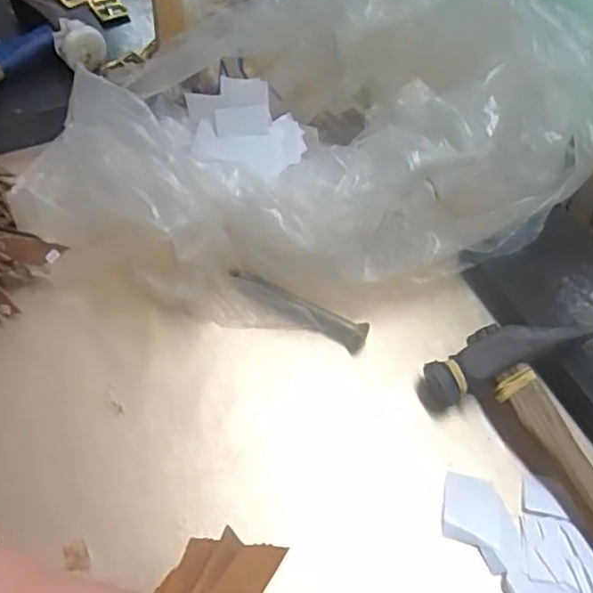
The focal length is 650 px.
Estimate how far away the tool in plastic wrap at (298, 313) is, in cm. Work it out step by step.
Edge pixels: (231, 281), (366, 340)
Real size ~ 9.1 cm
Size in pixels = sqrt((366 - 231)**2 + (340 - 281)**2) = 147 px
Distance from the camera = focal length * real size / size in pixels = 650 * 9.1 / 147 = 40.2 cm
